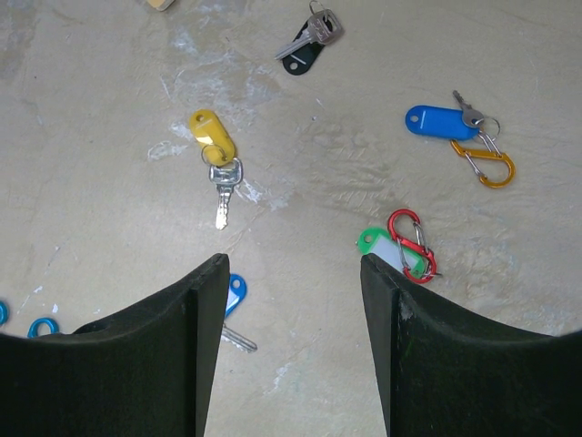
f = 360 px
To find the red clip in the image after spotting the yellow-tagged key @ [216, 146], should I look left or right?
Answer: right
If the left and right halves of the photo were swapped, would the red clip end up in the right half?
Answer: no
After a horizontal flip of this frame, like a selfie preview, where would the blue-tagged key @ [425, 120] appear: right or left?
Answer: left
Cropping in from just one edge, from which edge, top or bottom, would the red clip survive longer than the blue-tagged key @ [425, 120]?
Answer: top
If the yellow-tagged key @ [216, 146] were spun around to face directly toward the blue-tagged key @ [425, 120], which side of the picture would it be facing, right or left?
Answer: right
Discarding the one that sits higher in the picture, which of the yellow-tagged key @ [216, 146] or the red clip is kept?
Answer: the red clip
